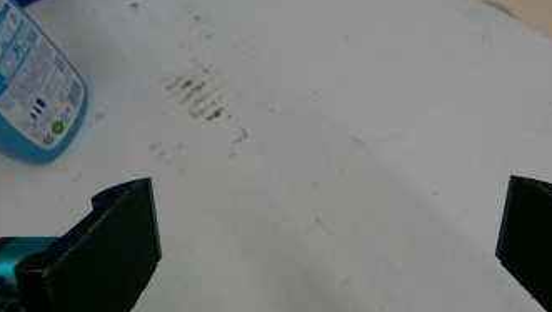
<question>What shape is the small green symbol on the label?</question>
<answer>Round</answer>
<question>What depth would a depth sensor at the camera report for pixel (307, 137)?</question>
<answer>It's about 28.5 cm away.</answer>
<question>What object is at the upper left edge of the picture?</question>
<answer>A blue bottle</answer>
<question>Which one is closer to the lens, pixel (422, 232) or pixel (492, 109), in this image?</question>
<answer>Pixel (422, 232) is nearer the lens.</answer>
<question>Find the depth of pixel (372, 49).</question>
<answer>That's 32.5 cm.</answer>
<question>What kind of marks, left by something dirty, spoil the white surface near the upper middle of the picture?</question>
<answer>Smudges</answer>
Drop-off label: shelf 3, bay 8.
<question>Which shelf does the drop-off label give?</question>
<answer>The drop-off label gives shelf 3.</answer>
